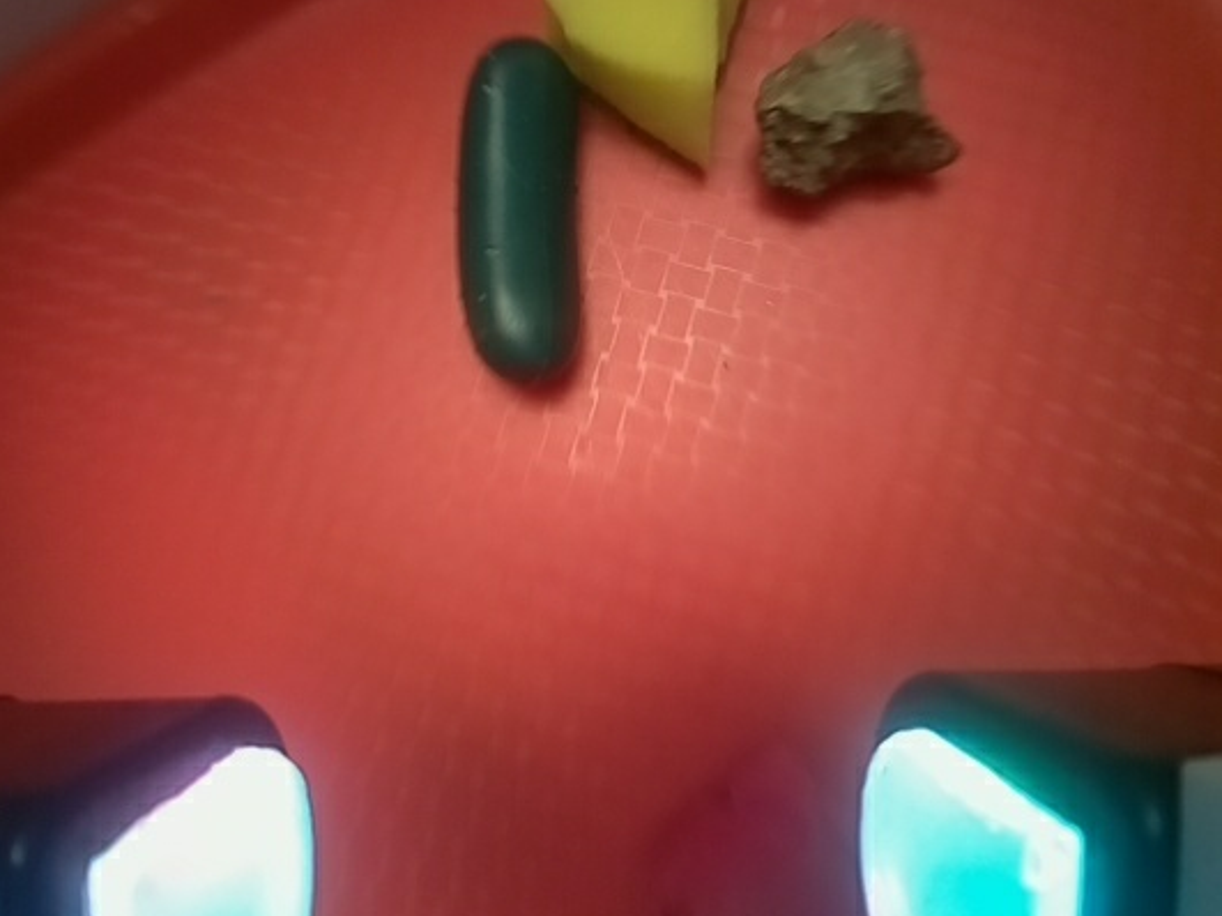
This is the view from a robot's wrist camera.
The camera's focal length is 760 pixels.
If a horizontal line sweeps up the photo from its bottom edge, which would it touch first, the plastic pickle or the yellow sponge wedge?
The plastic pickle
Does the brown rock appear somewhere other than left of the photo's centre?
Yes
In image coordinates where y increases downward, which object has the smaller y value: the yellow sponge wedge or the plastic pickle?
The yellow sponge wedge
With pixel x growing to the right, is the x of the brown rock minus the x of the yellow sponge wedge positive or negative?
Positive
